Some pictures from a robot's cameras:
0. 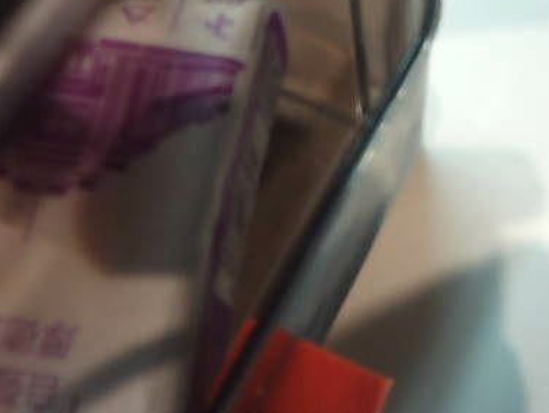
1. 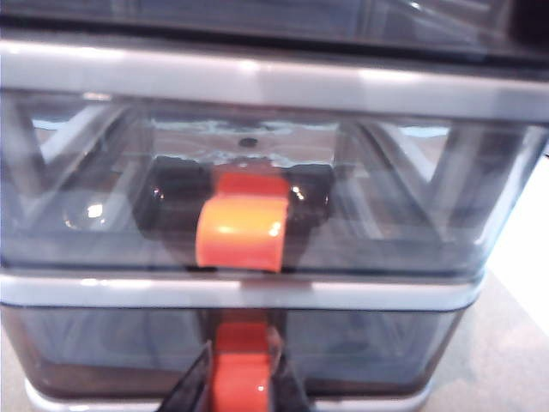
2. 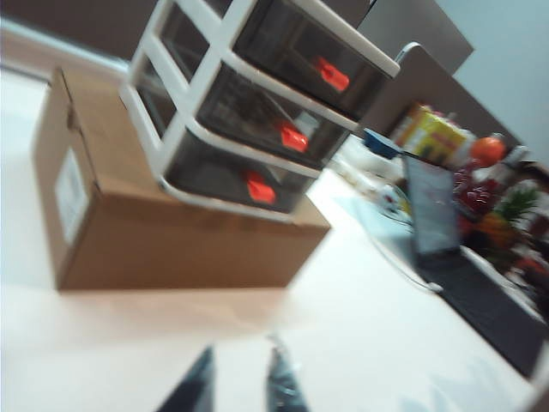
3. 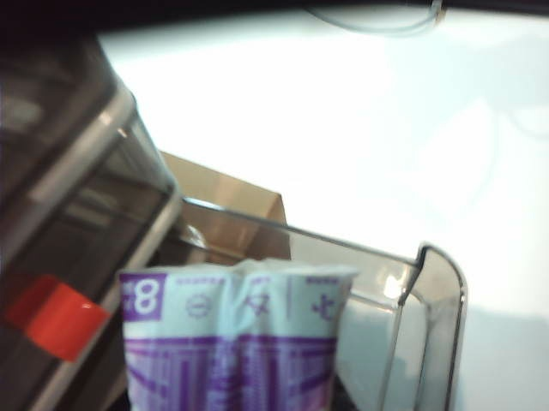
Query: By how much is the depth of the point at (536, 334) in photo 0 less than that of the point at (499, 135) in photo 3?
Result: 136 mm.
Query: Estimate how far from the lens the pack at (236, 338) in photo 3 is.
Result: 75 mm.
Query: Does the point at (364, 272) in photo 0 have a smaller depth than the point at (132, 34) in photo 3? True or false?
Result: True.
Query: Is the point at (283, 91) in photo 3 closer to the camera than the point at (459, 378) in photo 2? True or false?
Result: True.
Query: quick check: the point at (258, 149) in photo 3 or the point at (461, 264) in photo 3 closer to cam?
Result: The point at (461, 264) in photo 3.
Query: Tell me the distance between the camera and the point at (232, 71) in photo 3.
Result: 418 mm.
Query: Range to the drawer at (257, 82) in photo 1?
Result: 68 mm.
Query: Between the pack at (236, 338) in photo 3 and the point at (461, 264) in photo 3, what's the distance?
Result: 245 mm.
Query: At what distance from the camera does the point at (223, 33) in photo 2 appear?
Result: 242 mm.
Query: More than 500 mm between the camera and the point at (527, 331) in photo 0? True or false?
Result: False.
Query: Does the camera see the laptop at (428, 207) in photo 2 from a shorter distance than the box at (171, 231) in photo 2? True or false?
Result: False.
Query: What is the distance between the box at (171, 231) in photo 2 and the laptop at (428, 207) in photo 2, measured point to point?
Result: 666 mm.
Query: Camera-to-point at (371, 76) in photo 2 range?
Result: 301 mm.
